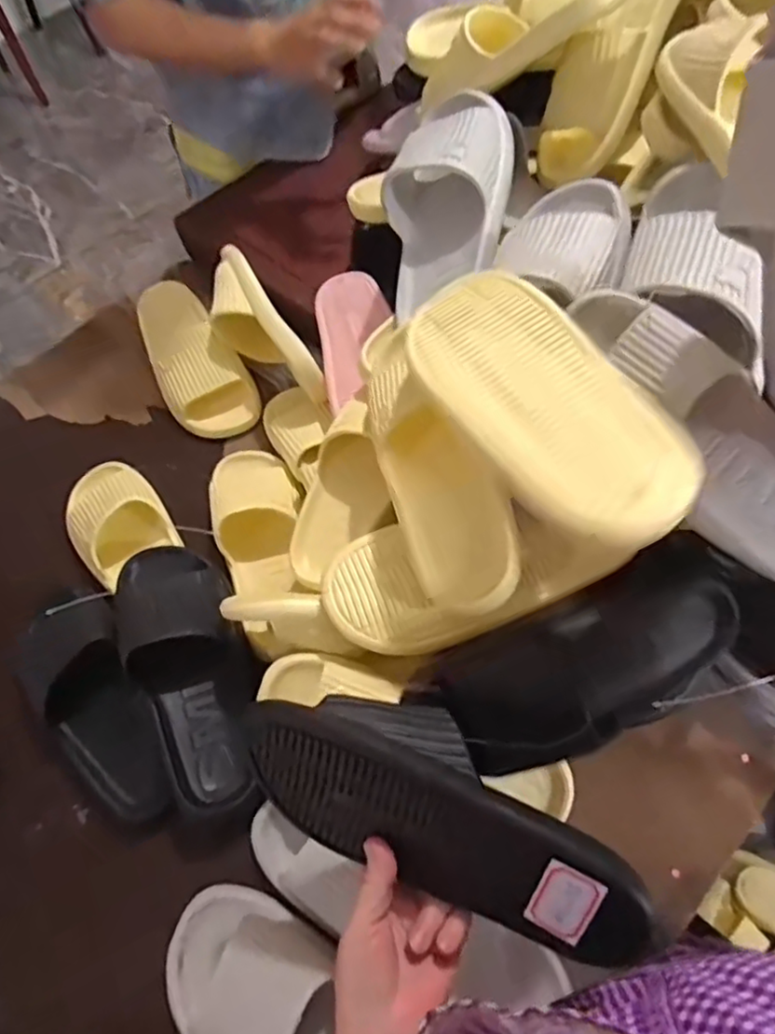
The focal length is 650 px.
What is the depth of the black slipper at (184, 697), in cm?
61.3
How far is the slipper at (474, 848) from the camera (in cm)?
43.3
